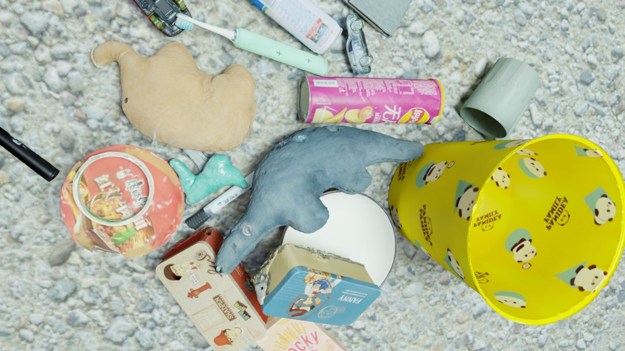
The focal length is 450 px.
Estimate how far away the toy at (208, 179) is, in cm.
63.2
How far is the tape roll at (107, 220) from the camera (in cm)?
51.5
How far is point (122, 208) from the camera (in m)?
0.525
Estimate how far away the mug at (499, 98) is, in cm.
73.6
